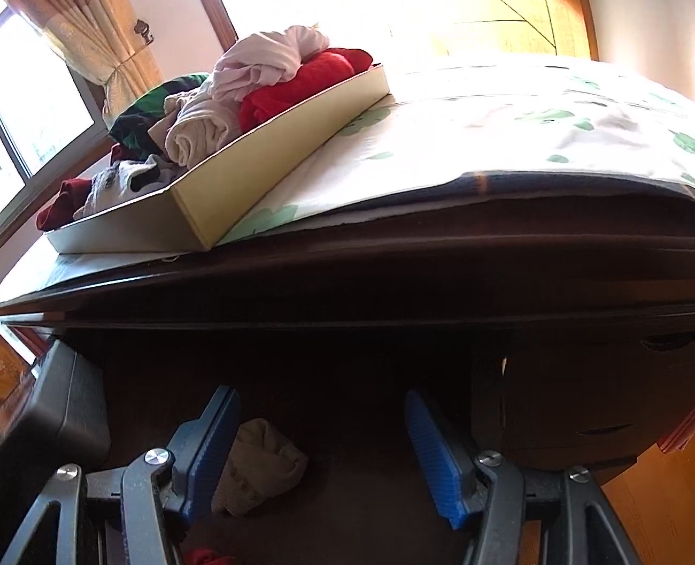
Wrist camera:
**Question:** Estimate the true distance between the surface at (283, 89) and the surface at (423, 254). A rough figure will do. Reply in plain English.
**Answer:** roughly 6 in

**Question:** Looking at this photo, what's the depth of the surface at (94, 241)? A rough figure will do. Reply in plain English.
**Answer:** Somewhere near 7 in.

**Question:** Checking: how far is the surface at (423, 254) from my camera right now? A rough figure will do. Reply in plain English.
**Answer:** The depth is 4 in.

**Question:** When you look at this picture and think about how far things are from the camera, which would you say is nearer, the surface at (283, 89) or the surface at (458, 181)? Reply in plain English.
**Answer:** Closer: the surface at (458, 181)

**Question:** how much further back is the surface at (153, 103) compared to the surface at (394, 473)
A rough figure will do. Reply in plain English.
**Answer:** 3 in behind.

